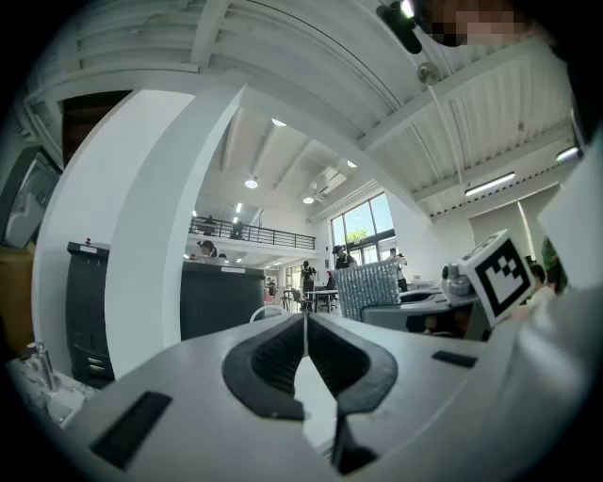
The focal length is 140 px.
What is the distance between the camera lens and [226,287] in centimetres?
69.0

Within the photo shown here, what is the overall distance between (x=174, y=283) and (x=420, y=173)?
333.1 cm

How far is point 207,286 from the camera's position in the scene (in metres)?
0.624

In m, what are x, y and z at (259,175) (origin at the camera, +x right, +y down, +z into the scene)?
(-1.992, -2.922, 5.926)

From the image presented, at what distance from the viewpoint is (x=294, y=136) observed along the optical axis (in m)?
4.113

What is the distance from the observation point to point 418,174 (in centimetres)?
201.0

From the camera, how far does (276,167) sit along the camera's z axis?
5471mm

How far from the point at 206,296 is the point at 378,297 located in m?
0.767

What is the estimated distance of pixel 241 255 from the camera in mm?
6276

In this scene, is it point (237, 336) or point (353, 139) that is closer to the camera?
point (237, 336)

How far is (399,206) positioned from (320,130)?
4.516 m

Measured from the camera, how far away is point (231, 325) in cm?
64.3

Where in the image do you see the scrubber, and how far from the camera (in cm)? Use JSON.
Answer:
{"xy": [366, 286], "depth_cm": 17.1}

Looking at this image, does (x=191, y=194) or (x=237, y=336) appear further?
(x=191, y=194)

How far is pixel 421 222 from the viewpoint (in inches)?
145.40

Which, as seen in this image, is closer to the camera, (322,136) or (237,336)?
(237,336)

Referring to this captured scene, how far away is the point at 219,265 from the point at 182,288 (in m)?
0.222

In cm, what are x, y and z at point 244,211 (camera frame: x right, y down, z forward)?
(-285.5, -138.0, 646.4)
